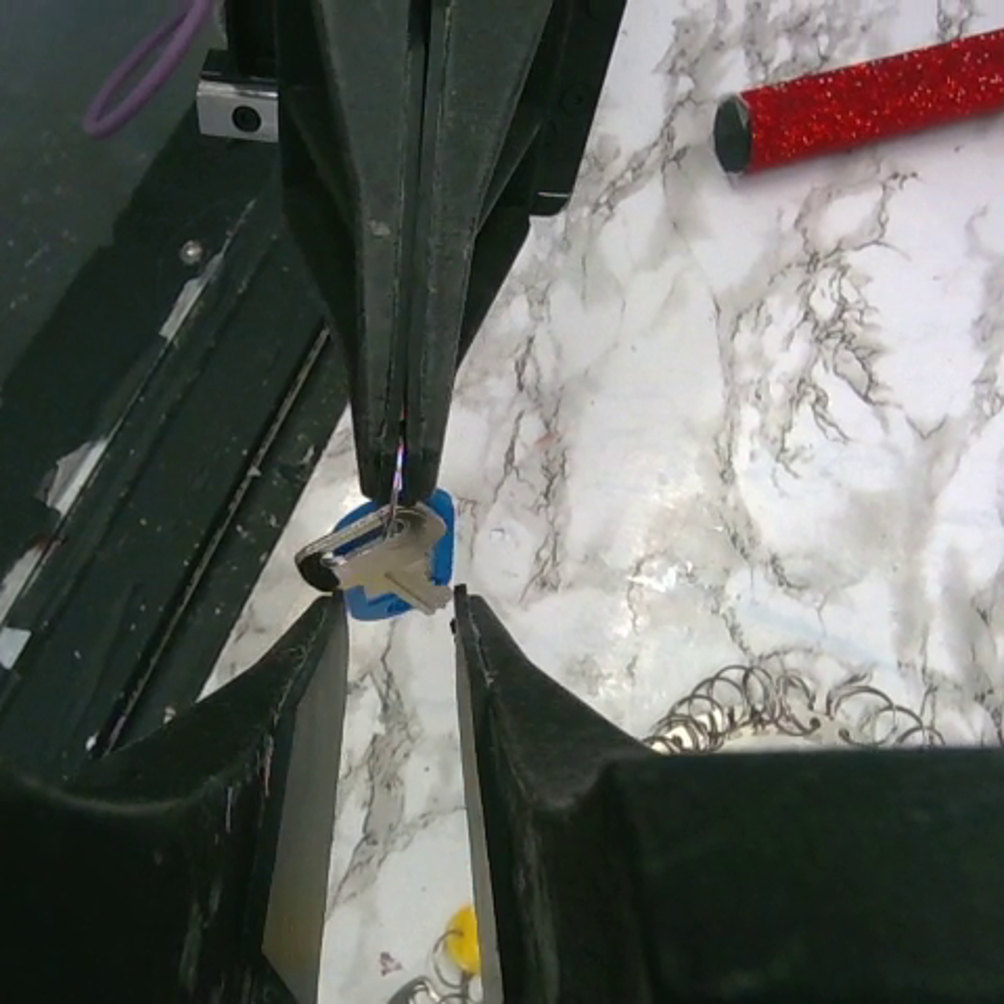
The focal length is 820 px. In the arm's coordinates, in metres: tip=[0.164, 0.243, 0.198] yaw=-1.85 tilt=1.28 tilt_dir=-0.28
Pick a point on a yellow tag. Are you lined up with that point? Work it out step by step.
Yellow tag: pixel (461, 936)
Where the gripper would land if lowered vertically: (398, 615)
Gap right in the picture ≈ 0.018 m
Gap up in the picture ≈ -0.065 m
Picture right, in the arm's axes = (cos(yaw), sin(yaw)) = (cos(-1.85), sin(-1.85)) = (-0.276, -0.961)
Picture up, in the arm's axes = (-sin(yaw), cos(yaw)) = (0.961, -0.276)
Move = gap right * picture right + gap up * picture up = 0.018 * (-0.276, -0.961) + (-0.065) * (0.961, -0.276) = (-0.067, 0.001) m
New position = tip + move = (0.164, 0.243) + (-0.067, 0.001) = (0.097, 0.244) m
Distance to move = sqrt((-0.067)^2 + 0.001^2) = 0.067 m
Lined up (within 0.02 m)? 0.067 >= 0.02, so no
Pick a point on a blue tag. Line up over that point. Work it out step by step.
Blue tag: pixel (364, 607)
Where the gripper would land if lowered vertically: (398, 615)
Gap right in the picture ≈ -0.006 m
Gap up in the picture ≈ 0.000 m
Picture right, in the arm's axes = (cos(yaw), sin(yaw)) = (cos(-1.85), sin(-1.85)) = (-0.276, -0.961)
Picture up, in the arm's axes = (-sin(yaw), cos(yaw)) = (0.961, -0.276)
Move = gap right * picture right + gap up * picture up = -0.006 * (-0.276, -0.961) + 0.000 * (0.961, -0.276) = (0.002, 0.006) m
New position = tip + move = (0.164, 0.243) + (0.002, 0.006) = (0.166, 0.249) m
Distance to move = sqrt(0.002^2 + 0.006^2) = 0.006 m
Already lined up (within 0.02 m)? 0.006 < 0.02, so yes
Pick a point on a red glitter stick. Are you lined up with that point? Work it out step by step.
Red glitter stick: pixel (837, 109)
Where the gripper would land if lowered vertically: (398, 615)
Gap right in the picture ≈ 0.212 m
Gap up in the picture ≈ 0.303 m
Picture right, in the arm's axes = (cos(yaw), sin(yaw)) = (cos(-1.85), sin(-1.85)) = (-0.276, -0.961)
Picture up, in the arm's axes = (-sin(yaw), cos(yaw)) = (0.961, -0.276)
Move = gap right * picture right + gap up * picture up = 0.212 * (-0.276, -0.961) + 0.303 * (0.961, -0.276) = (0.233, -0.287) m
New position = tip + move = (0.164, 0.243) + (0.233, -0.287) = (0.397, -0.044) m
Distance to move = sqrt(0.233^2 + (-0.287)^2) = 0.370 m
Lined up (within 0.02 m)? 0.370 >= 0.02, so no
